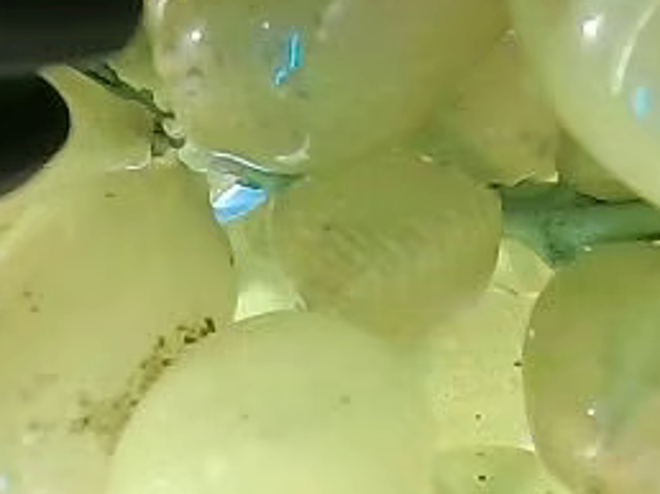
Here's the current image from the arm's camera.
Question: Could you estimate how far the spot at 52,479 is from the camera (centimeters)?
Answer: ~7.8 centimeters

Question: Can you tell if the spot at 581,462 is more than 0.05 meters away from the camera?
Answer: yes

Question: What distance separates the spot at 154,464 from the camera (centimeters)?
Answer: ~7.0 centimeters

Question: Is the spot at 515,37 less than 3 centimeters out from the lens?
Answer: no

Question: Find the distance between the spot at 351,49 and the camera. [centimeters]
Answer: ~7.2 centimeters

